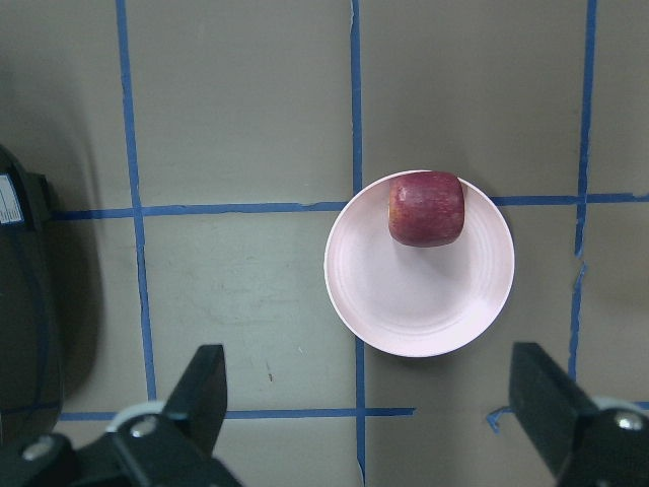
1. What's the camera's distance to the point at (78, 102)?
19.6 in
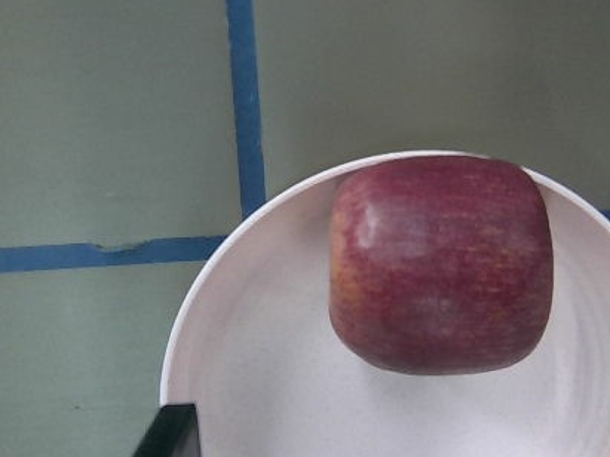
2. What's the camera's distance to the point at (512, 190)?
8.2 in
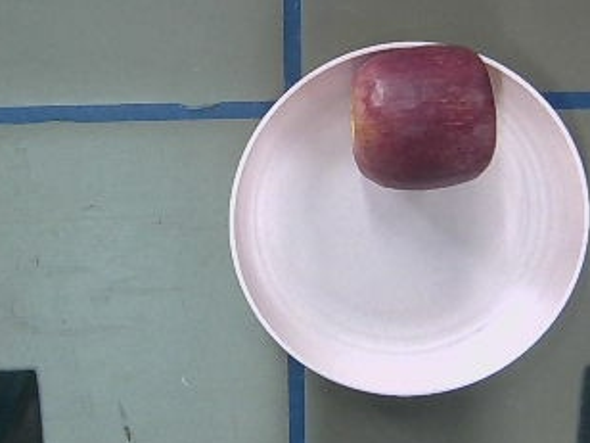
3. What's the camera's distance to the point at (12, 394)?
5.3 in
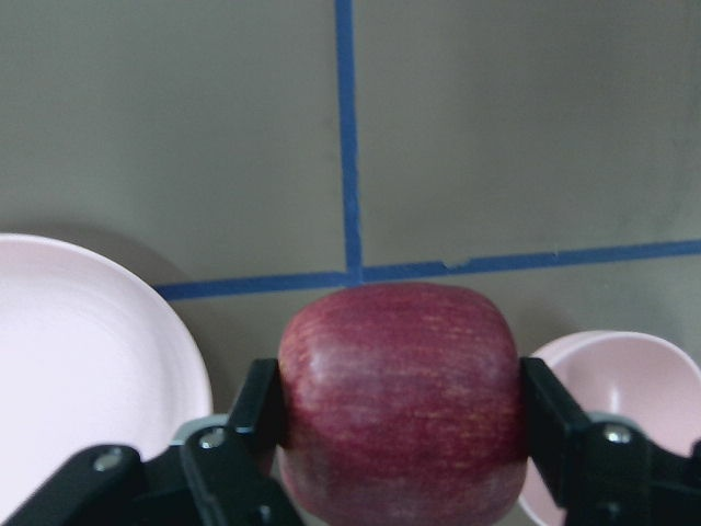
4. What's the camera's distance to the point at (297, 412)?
5.6 in
